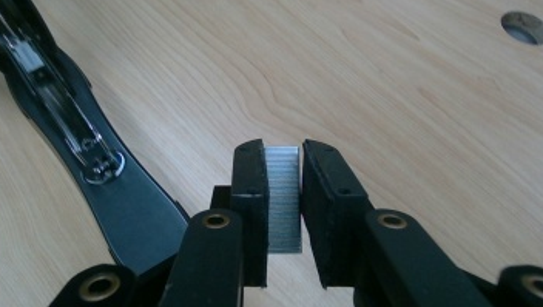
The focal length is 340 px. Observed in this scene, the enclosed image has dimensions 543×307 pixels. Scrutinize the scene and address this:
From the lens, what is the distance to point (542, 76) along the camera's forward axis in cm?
32.2

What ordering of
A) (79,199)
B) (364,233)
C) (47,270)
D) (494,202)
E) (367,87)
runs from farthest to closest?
(367,87), (494,202), (79,199), (47,270), (364,233)

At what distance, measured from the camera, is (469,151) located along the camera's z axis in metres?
0.27

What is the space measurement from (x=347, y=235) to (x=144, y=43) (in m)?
0.28

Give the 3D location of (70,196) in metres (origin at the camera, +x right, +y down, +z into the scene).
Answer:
(-0.140, 0.030, 0.225)

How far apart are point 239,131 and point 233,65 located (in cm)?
6.9

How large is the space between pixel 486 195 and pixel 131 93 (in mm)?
287

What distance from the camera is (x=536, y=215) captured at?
25.2cm

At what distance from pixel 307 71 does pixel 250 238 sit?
24.2cm

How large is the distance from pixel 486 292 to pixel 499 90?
0.31 m

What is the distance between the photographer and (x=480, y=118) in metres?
0.29

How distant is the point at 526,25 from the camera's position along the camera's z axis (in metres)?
0.36

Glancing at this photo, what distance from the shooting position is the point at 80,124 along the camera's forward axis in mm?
203

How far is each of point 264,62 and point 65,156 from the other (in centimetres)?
17.7

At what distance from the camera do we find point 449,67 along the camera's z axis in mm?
316

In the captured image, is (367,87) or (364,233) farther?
(367,87)

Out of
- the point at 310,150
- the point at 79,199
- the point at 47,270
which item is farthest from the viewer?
the point at 79,199

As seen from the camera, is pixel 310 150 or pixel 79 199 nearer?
pixel 310 150

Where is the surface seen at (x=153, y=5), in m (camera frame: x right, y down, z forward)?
(-0.117, -0.147, 0.323)

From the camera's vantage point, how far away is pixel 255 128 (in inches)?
10.44

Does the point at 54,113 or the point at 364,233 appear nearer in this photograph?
the point at 364,233

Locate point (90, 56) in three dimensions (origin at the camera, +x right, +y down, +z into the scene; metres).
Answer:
(-0.161, -0.086, 0.286)

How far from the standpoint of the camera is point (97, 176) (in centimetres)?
21.7
